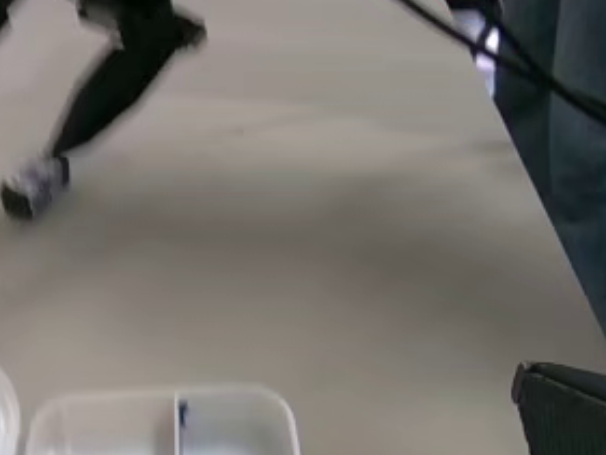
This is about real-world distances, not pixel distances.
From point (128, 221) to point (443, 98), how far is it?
206mm

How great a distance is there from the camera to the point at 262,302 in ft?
1.118

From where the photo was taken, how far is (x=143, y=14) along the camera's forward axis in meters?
0.359

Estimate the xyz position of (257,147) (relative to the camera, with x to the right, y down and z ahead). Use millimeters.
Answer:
(-24, -40, 448)

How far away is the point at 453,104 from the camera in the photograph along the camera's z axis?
49.6 centimetres

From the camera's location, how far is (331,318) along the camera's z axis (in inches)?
13.18

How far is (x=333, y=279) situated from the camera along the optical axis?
355 mm

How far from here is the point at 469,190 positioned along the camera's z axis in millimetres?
419

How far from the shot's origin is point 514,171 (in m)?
0.436

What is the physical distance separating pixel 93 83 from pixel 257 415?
0.167 m

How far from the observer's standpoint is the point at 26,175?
39.1 centimetres

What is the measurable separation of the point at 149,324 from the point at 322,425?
0.272 ft

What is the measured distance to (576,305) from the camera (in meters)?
0.349

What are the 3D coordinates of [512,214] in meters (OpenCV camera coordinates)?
(0.092, -0.005, 0.404)

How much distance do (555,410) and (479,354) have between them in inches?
8.93

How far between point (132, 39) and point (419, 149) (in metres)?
0.164

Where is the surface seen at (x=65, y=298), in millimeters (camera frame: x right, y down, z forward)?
(-97, 29, 338)
